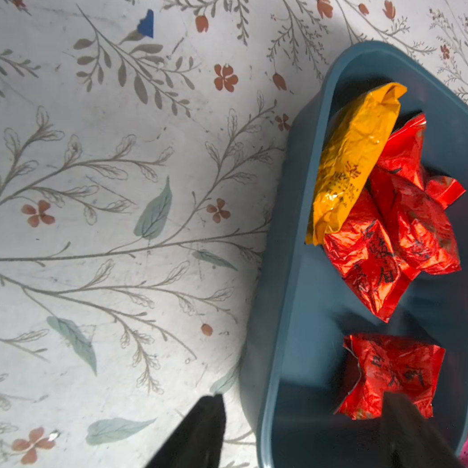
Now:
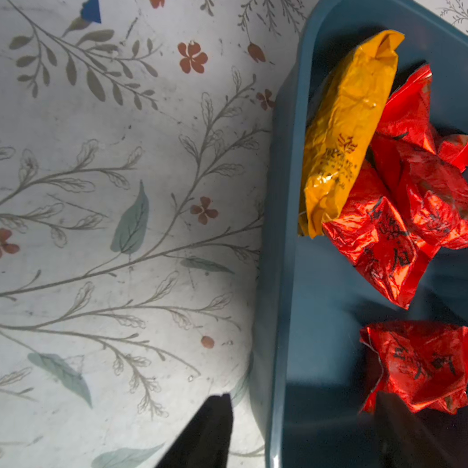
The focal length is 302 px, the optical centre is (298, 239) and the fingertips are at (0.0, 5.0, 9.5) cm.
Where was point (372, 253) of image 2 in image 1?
[361, 269]
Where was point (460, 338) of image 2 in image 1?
[430, 354]
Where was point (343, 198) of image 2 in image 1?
[344, 215]
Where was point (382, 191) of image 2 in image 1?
[375, 215]
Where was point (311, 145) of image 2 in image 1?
[322, 167]
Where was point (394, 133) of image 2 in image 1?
[390, 167]
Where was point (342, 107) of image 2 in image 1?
[351, 139]
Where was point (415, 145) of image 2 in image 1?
[407, 180]
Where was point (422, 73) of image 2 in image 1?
[418, 120]
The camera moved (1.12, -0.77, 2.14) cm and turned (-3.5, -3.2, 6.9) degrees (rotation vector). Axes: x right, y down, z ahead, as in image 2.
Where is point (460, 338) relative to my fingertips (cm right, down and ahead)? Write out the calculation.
Match in image 1: (430, 354)
Lens distortion: small, but non-square pixels can throw off triangulation
Estimated depth: about 19.3 cm
Right of the camera: about 10.4 cm
Down from the camera: about 6.0 cm
Offset = (right, down, depth) - fingertips = (10.4, 6.0, 19.3) - (0.0, 5.0, 9.5) = (10.4, 1.0, 9.8) cm
Between the fingers? no
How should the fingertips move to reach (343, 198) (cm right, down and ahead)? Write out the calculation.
Match in image 1: (344, 215)
Lens distortion: small, but non-square pixels can throw off triangulation
Estimated depth: about 13.9 cm
Right of the camera: about 2.1 cm
Down from the camera: about -1.7 cm
Offset = (right, down, depth) - fingertips = (2.1, -1.7, 13.9) - (0.0, 5.0, 9.5) = (2.1, -6.7, 4.4) cm
Between the fingers? no
